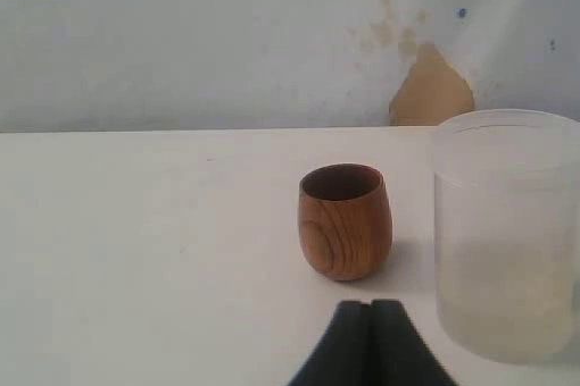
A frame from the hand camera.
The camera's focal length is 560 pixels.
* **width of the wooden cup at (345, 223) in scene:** 2.8 inches.
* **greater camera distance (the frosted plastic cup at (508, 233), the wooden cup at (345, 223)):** The wooden cup.
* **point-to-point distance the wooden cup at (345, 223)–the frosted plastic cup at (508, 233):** 5.0 inches.
